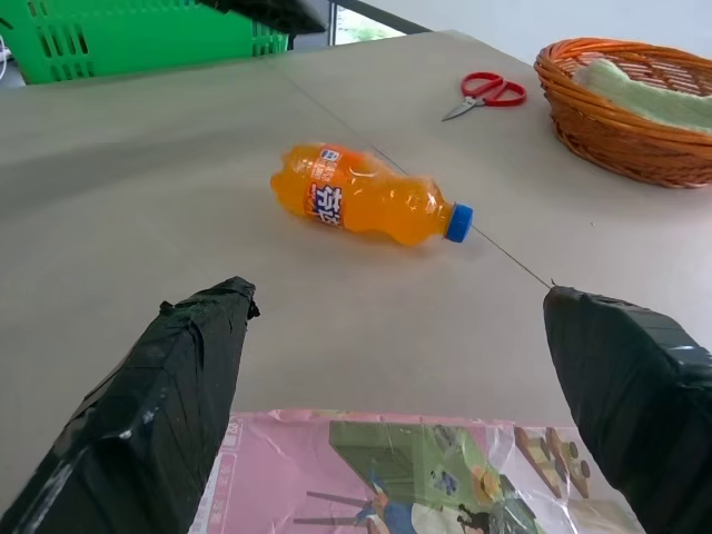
(1) If you stretched a string from the round orange wicker bowl located at (635, 112) straight to the spot at pixel (604, 415), how long would it be? Give it in cm. Just the number.
Solution: 43
(2) Quick one: the spot at pixel (398, 453) or the round orange wicker bowl located at (635, 112), which is farther out from the camera?
Solution: round orange wicker bowl located at (635, 112)
(3) please estimate depth for the spot at pixel (65, 328)
Give it in cm. Just the number.
Solution: 28
(4) what's the gap in depth from the spot at pixel (638, 318) to the spot at pixel (177, 188)
Give it in cm. Just the number.
Solution: 31
(5) farther from camera: the spot at pixel (318, 244) or the spot at pixel (138, 343)?
Solution: spot at pixel (318, 244)
(6) What depth would a depth sensor at the camera report for the spot at pixel (604, 415)? Give it in cm. Just the number.
Solution: 8
(7) Distance, the spot at pixel (177, 188) to the spot at pixel (398, 453)? Give it in cm. Just the number.
Solution: 31
